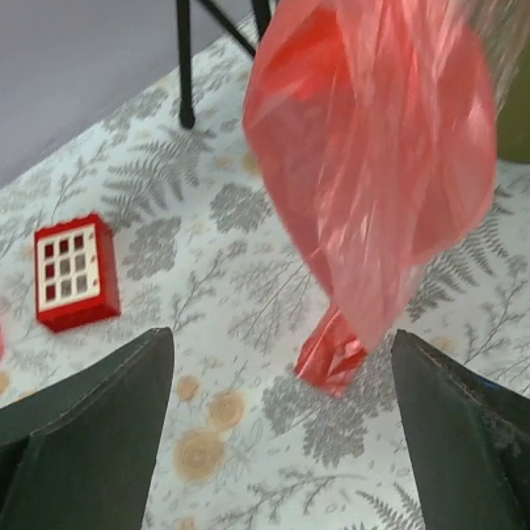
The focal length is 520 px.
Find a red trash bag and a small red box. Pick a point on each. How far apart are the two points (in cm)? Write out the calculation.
Red trash bag: pixel (369, 118), depth ≈ 15.6 cm
Small red box: pixel (78, 294), depth ≈ 44.3 cm
Offset across the image ≈ 21.5 cm
Depth offset = 44.3 - 15.6 = 28.7 cm
Distance = sqrt(offset across the image^2 + depth offset^2) = sqrt(21.5^2 + 28.7^2) = 35.9 cm
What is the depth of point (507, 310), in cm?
42.5
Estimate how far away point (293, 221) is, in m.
0.186
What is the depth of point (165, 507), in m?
0.391
